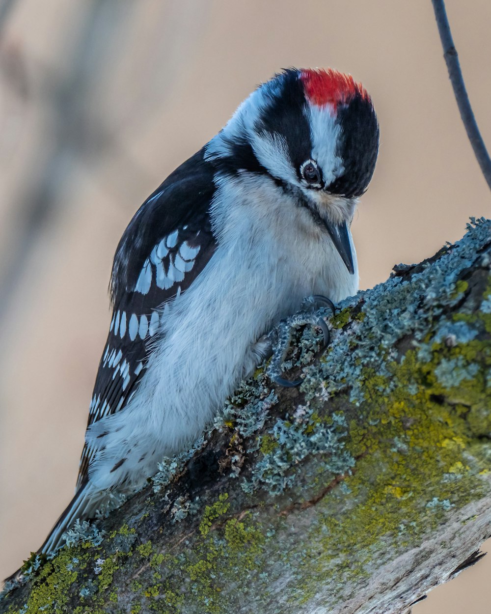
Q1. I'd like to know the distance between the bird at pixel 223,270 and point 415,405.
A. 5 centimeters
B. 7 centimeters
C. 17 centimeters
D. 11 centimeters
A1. B

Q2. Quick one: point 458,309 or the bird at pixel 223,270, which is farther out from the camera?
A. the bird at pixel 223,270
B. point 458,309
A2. A

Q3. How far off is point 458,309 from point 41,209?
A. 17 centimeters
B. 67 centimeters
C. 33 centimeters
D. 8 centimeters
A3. D

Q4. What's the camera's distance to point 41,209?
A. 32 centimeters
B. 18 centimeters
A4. B

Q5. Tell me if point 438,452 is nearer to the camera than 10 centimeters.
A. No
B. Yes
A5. A

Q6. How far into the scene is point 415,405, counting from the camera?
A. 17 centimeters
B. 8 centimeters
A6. A

